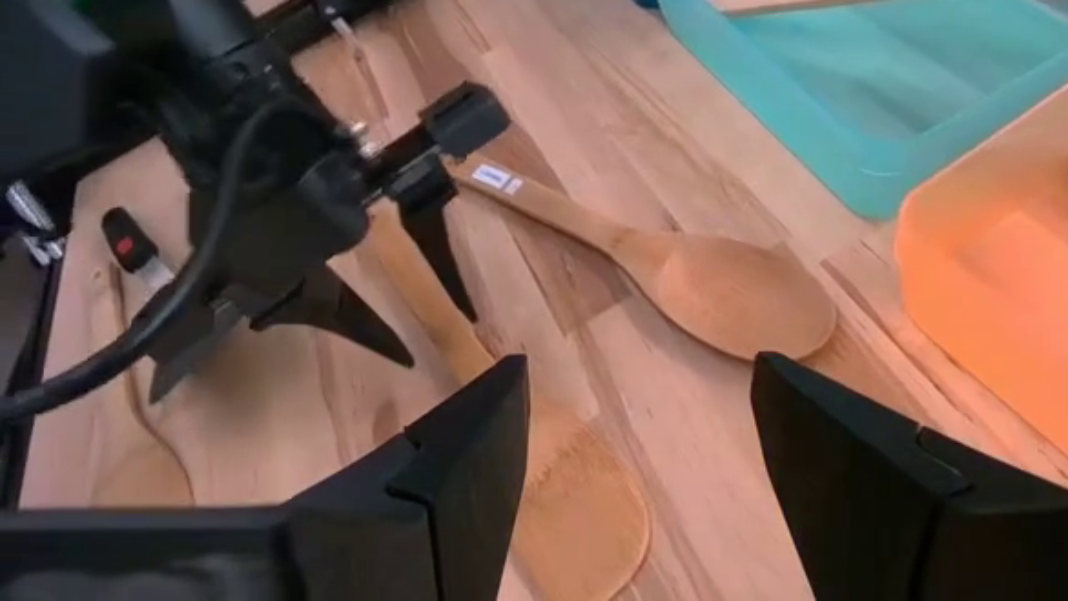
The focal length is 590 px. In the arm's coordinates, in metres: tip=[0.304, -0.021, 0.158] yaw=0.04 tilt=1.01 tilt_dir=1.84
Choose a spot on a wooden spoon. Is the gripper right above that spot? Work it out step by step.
Wooden spoon: at (735, 290)
Going straight down, the gripper lands at: (763, 545)
Gap right in the picture ≈ 0.006 m (measured in the arm's xy plane; from this camera angle, the point appears left of the landing spot)
Gap up in the picture ≈ 0.117 m
Picture right, in the arm's axes = (cos(yaw), sin(yaw)) = (cos(0.04), sin(0.04)) = (0.999, 0.040)
Picture up, in the arm's axes = (-sin(yaw), cos(yaw)) = (-0.040, 0.999)
Move = gap right · picture right + gap up · picture up = 0.006 · (0.999, 0.040) + 0.117 · (-0.040, 0.999) = (0.001, 0.117) m
Target = tip + move = (0.304, -0.021) + (0.001, 0.117) = (0.305, 0.096) m
Length of the move = √(0.001² + 0.117²) = 0.117 m
Lined up (within 0.02 m)? 0.117 ≥ 0.02, so no
